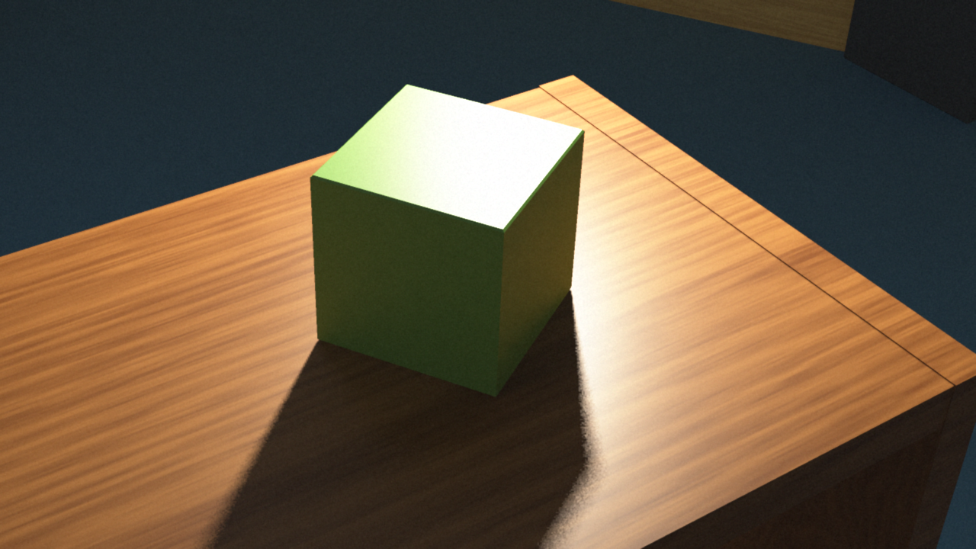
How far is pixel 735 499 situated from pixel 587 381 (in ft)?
0.189

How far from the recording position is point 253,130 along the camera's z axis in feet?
8.683

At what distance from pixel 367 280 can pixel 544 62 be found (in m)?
2.527

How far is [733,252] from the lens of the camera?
0.467 meters

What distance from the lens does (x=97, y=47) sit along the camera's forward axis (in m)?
2.879

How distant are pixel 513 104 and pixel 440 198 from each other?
0.531 ft

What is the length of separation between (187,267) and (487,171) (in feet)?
0.364

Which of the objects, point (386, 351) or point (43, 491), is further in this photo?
point (386, 351)

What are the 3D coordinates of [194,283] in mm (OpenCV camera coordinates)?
(-89, 3, 445)

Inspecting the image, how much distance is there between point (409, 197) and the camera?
0.384 meters

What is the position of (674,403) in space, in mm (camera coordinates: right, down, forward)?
(52, 36, 408)

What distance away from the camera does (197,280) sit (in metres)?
0.446

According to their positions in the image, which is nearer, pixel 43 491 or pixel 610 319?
pixel 43 491

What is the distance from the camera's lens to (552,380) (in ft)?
1.357

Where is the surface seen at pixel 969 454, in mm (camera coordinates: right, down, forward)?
(665, 249, 2021)

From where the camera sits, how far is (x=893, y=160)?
8.657 feet

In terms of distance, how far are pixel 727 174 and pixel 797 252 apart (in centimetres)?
214.6

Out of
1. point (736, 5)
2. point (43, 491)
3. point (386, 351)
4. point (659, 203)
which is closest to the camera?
point (43, 491)

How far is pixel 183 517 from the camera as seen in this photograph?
1.203 ft

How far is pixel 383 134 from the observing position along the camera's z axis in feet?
1.341

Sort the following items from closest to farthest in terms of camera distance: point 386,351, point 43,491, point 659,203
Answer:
point 43,491 → point 386,351 → point 659,203

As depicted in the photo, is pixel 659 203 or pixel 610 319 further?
pixel 659 203

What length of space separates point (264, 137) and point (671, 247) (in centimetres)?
222.2
